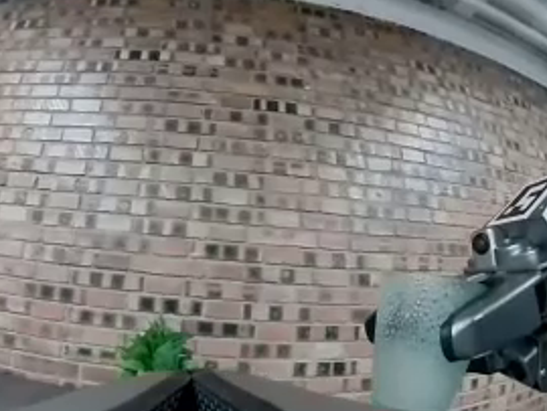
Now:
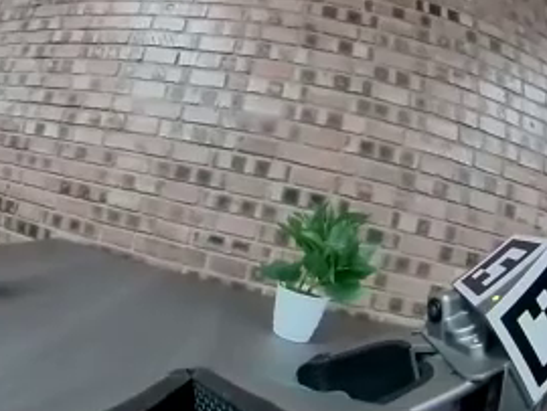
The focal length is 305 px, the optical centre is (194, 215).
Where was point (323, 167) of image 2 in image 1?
[173, 273]
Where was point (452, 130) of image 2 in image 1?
[294, 218]
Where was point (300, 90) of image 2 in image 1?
[146, 204]
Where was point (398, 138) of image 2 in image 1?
[240, 236]
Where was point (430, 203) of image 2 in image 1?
[279, 290]
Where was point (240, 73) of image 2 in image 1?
[91, 194]
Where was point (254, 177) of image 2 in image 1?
[111, 290]
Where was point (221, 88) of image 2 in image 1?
[76, 209]
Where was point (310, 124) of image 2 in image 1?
[158, 235]
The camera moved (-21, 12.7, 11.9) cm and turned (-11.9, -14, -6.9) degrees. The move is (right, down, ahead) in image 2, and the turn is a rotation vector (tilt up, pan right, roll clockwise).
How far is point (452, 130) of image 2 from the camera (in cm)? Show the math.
Match in image 1: (294, 218)
Lens distortion: too large to triangulate
Estimated depth ≈ 73.8 cm
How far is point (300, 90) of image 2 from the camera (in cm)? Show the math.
Match in image 1: (146, 204)
Lens distortion: too large to triangulate
Estimated depth ≈ 83.0 cm
